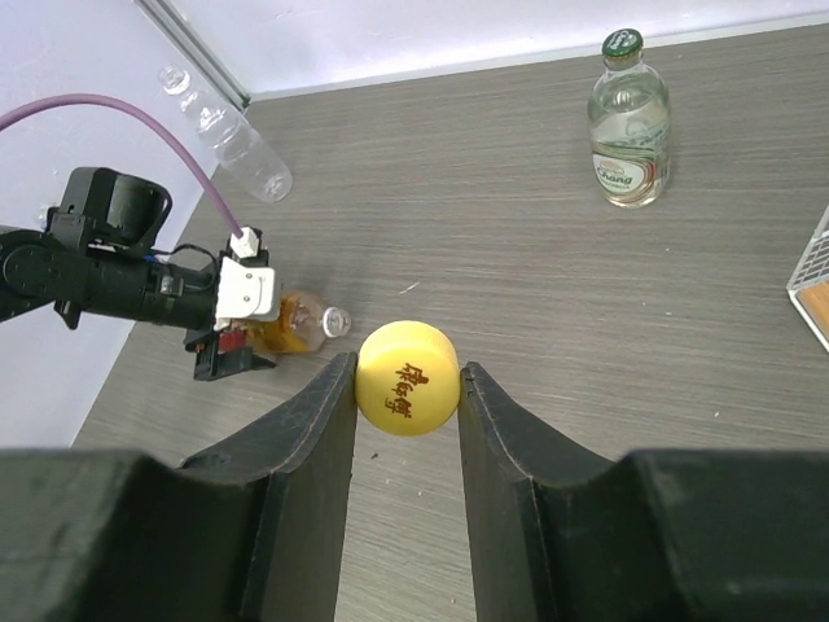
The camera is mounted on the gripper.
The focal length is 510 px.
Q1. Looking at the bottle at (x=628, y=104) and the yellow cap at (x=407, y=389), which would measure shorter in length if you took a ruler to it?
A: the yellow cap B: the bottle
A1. A

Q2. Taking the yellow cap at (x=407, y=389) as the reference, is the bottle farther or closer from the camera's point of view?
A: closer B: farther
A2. B

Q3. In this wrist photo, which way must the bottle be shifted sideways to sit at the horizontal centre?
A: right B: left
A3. B

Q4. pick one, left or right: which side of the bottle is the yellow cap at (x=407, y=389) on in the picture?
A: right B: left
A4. B

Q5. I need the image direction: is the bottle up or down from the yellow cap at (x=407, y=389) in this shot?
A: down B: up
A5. B

